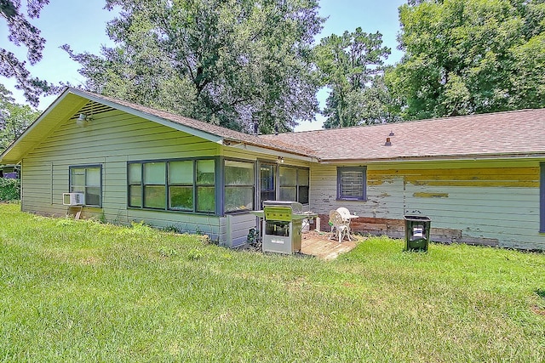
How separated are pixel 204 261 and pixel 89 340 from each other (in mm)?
2642

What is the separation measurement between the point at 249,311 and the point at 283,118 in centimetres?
1882

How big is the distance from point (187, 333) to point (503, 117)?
35.7 ft

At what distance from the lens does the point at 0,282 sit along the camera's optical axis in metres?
3.84

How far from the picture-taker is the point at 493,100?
1591 centimetres

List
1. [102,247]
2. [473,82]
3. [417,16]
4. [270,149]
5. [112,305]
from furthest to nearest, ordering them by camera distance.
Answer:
[417,16] → [473,82] → [270,149] → [102,247] → [112,305]

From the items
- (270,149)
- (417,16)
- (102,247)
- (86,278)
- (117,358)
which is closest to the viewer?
(117,358)

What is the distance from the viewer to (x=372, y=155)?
8539mm

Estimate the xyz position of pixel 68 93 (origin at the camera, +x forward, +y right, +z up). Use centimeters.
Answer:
(872, -595, 258)

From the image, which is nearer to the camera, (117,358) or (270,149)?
(117,358)

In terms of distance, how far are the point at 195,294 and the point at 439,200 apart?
7034mm

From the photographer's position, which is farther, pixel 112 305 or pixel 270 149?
pixel 270 149

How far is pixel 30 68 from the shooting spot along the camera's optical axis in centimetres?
1593

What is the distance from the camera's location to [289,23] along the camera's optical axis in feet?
65.4

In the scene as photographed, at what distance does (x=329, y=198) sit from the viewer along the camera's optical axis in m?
9.66

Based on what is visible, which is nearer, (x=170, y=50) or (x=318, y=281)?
(x=318, y=281)

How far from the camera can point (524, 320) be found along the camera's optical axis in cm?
315

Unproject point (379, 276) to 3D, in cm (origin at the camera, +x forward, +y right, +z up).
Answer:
(458, 164, -146)

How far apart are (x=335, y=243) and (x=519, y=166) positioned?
470cm

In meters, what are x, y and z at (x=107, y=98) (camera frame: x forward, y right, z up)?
(8.16, -4.50, 2.28)

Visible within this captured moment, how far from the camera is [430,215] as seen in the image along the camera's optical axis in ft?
26.8

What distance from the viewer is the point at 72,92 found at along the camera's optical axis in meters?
8.60

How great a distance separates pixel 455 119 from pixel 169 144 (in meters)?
9.35
